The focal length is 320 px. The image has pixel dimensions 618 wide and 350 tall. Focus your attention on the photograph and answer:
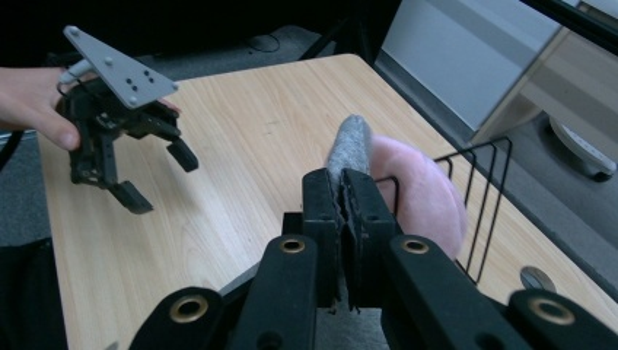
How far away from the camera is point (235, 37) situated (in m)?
1.64

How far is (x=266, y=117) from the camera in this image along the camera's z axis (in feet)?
1.73

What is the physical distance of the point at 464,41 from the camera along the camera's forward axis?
1.40 meters

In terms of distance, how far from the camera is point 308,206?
3.41 inches

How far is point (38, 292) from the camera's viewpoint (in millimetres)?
382

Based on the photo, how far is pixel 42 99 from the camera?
0.957 feet

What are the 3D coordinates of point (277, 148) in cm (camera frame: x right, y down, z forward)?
(-4.6, -4.3, 48.9)

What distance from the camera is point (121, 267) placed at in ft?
1.11

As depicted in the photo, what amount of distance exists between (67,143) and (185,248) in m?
0.16

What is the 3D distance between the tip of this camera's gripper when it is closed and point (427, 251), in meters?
0.05

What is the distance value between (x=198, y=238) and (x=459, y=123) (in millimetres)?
1502

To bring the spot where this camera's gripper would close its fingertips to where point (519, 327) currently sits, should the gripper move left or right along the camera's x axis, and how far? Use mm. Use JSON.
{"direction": "right", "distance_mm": 27}

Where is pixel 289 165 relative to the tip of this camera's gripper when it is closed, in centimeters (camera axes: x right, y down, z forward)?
(-3.7, -2.4, 36.0)

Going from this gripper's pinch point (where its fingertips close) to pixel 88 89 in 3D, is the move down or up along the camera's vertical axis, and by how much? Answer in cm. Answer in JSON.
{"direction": "up", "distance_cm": 8.7}

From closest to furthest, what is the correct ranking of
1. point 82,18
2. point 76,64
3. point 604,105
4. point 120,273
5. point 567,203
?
point 76,64 → point 120,273 → point 604,105 → point 82,18 → point 567,203

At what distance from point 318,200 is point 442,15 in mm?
1666

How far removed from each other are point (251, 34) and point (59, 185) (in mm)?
1513

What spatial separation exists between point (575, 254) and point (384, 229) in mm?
1553

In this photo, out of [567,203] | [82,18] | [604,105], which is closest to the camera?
[604,105]

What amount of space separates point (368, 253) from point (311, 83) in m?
0.57

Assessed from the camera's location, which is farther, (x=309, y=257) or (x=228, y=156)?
(x=228, y=156)

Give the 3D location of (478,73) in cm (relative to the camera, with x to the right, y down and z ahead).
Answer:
(76.0, -45.4, 139.5)

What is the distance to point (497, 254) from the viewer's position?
44.1cm

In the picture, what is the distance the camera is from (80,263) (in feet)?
1.10

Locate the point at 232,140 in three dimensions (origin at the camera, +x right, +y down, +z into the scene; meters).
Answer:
(-0.115, -0.053, 0.482)

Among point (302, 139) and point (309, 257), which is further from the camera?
point (302, 139)

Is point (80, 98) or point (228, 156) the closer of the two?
point (80, 98)
